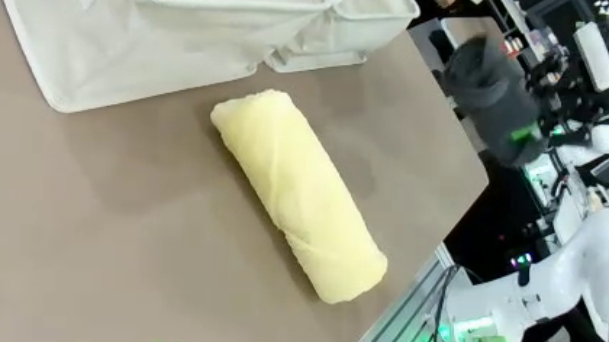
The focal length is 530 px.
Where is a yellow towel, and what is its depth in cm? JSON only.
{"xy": [300, 189], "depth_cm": 48.4}
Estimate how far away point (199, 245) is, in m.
0.440
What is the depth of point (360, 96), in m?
0.788
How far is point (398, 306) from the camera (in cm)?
91.7
